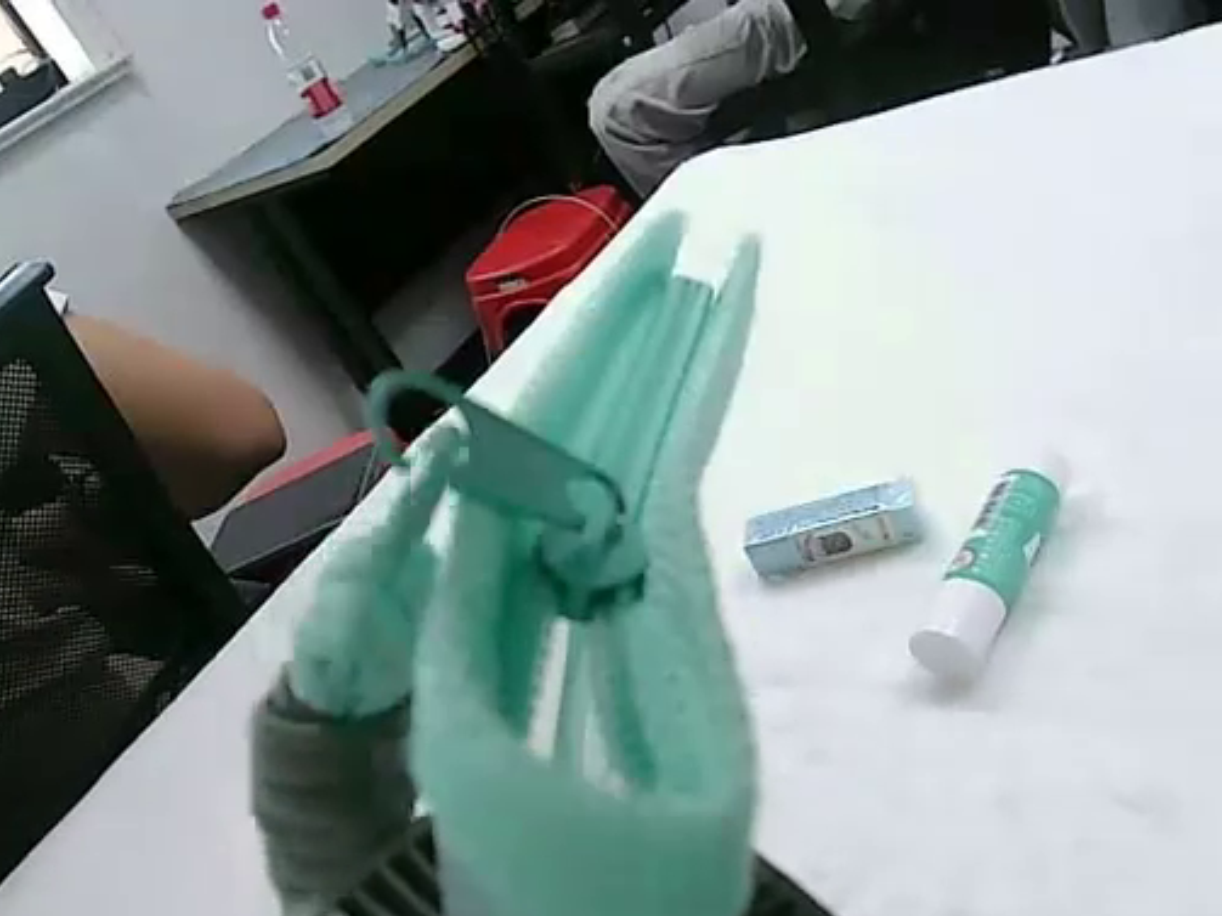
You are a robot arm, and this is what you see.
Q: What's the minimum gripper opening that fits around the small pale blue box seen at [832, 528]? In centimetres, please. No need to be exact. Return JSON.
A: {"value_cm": 2}
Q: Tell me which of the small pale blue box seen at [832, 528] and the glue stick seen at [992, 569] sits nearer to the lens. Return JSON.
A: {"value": "glue stick"}
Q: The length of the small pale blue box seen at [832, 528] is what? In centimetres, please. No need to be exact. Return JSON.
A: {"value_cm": 6}
